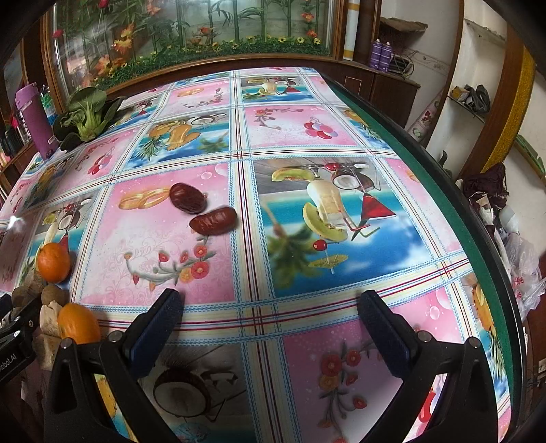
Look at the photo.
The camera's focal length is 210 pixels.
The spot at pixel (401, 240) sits 0.14 metres from the camera.
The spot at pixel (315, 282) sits 0.12 metres from the camera.
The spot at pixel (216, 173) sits 0.18 metres from the camera.
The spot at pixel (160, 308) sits 0.09 metres from the camera.
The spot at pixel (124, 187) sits 0.17 metres from the camera.
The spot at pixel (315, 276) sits 0.12 metres from the camera.
